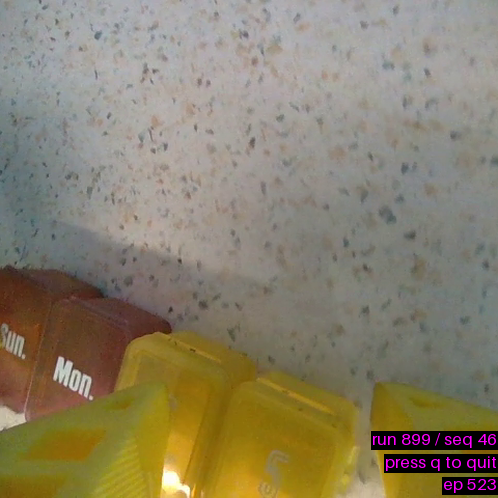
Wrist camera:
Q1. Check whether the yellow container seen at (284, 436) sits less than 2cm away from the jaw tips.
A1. yes

